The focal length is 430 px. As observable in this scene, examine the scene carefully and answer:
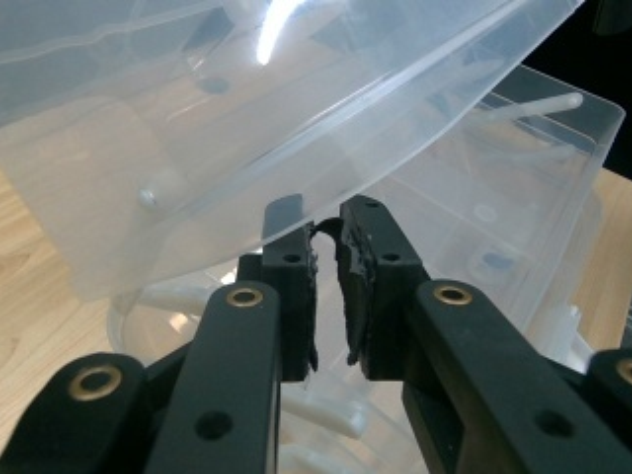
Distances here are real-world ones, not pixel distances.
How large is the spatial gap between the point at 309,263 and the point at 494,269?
35.9 cm

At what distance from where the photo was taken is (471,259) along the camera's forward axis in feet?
1.34

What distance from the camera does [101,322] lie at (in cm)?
30.2

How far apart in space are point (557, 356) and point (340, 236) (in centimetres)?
18.4

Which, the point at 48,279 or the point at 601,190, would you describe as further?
the point at 601,190

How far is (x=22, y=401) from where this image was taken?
0.843 feet

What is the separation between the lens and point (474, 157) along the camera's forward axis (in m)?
0.50

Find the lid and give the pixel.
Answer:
(198, 129)

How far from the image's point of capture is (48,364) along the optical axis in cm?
27.5

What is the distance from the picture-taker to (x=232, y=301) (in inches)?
2.92

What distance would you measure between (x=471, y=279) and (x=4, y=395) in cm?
36.8

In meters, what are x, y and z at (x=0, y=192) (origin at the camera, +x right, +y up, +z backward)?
(-0.282, 0.040, -0.363)

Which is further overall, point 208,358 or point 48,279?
point 48,279

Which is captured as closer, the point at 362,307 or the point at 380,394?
the point at 362,307

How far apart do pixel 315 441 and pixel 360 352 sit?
0.21m

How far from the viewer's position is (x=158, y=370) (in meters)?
0.07

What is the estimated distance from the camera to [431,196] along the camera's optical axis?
459 millimetres

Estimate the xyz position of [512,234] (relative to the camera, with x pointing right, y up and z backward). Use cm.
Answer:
(19.7, 0.3, -44.3)
